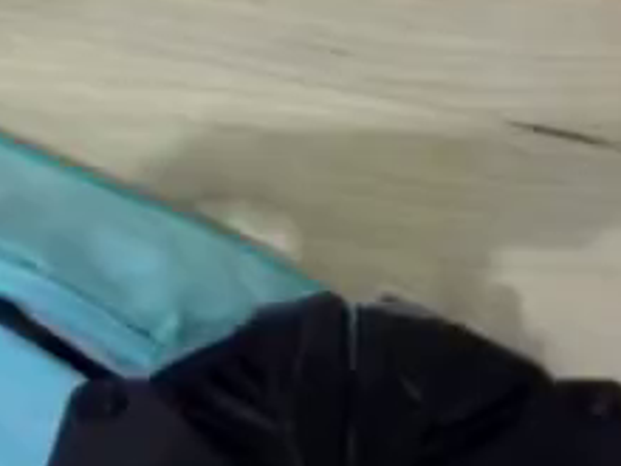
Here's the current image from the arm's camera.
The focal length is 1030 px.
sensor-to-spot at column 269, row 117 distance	30.9 centimetres
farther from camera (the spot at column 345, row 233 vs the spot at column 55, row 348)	The spot at column 345, row 233
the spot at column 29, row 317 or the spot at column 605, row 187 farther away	The spot at column 605, row 187
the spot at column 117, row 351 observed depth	21.9 centimetres
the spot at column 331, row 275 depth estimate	30.9 centimetres
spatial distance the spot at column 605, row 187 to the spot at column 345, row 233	8.0 centimetres
